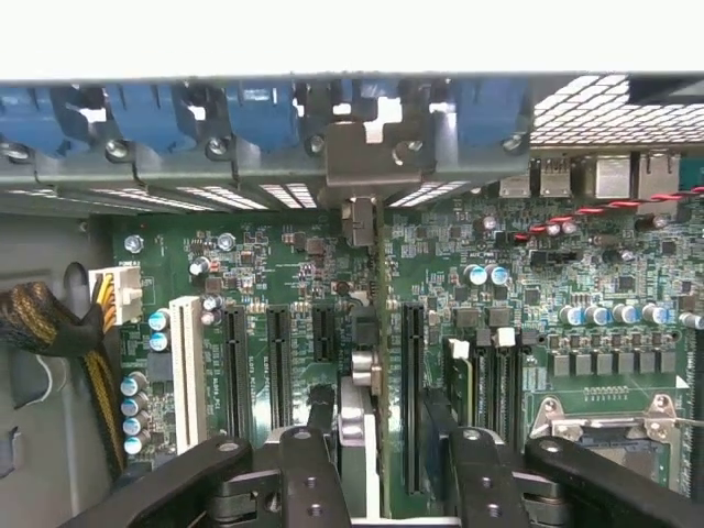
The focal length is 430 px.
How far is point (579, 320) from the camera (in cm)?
19.7
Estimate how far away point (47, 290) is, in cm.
14.0
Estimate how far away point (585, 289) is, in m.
0.20
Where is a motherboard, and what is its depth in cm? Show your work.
Position in the image: (556, 330)
Edge pixels: (125, 378), (693, 332)
Span in pixels = √((693 - 125)² + (378 - 332)²) = 570 px
Real span ≈ 26.9 cm
Depth = focal length · real span / span in pixels = 430 · 26.9 / 570 = 20.3 cm
